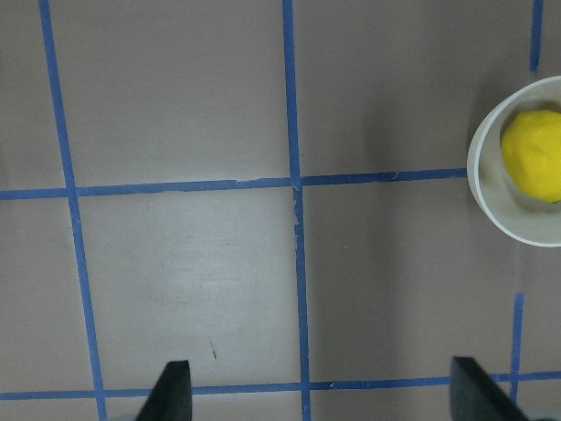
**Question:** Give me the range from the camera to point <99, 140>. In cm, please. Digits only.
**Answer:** 44.7

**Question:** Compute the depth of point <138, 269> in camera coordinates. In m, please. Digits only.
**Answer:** 0.472

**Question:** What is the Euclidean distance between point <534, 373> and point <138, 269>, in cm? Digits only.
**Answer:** 46.7

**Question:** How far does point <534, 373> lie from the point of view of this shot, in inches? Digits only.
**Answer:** 19.0

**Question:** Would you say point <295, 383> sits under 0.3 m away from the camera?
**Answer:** Nope

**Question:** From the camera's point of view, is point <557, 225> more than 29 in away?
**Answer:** Nope

